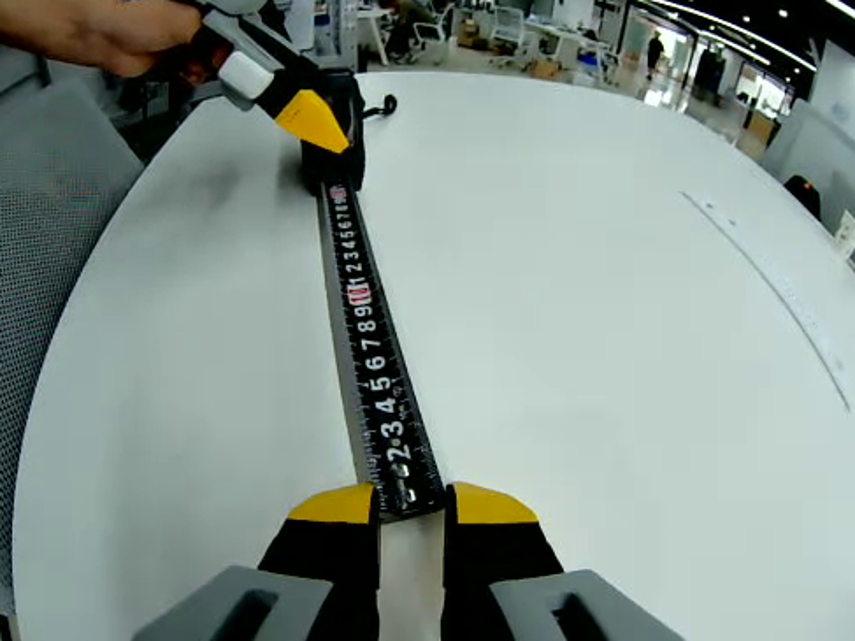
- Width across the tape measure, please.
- Roughly 2.6 cm.
